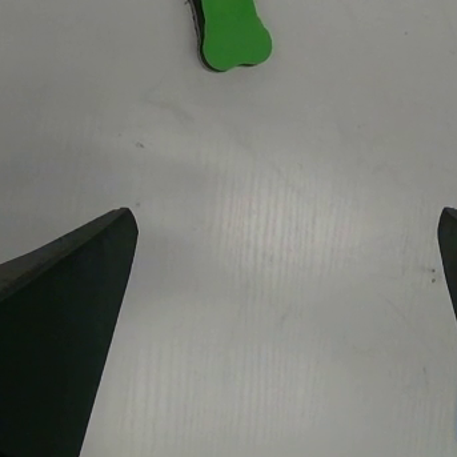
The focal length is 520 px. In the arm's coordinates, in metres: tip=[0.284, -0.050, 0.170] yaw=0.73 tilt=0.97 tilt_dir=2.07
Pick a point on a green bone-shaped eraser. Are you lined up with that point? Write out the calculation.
Green bone-shaped eraser: pixel (224, 7)
Spot straight below the gripper: (199, 203)
Error right in the image ≈ 0.011 m
Error up in the image ≈ 0.111 m
Image right, in the arm's axes = (cos(yaw), sin(yaw)) = (cos(0.73), sin(0.73)) = (0.745, 0.667)
Image up, in the arm's axes = (-sin(yaw), cos(yaw)) = (-0.667, 0.745)
Move = error right × image right + error up × image up = 0.011 × (0.745, 0.667) + 0.111 × (-0.667, 0.745) = (-0.066, 0.090) m
Goal = tip + move = (0.284, -0.050) + (-0.066, 0.090) = (0.218, 0.040) m
Distance to move = √((-0.066)² + 0.090²) = 0.112 m
Lined up (within 0.02 m)? 0.112 ≥ 0.02, so no
